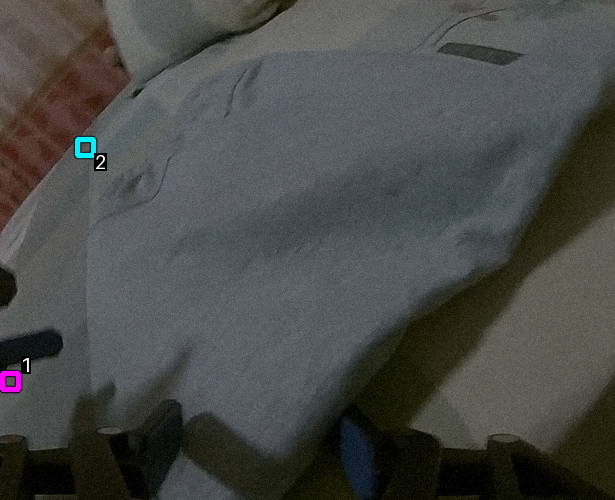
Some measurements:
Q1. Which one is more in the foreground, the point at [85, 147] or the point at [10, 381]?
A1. The point at [10, 381].

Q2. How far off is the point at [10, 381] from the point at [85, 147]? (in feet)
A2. 2.3 ft.

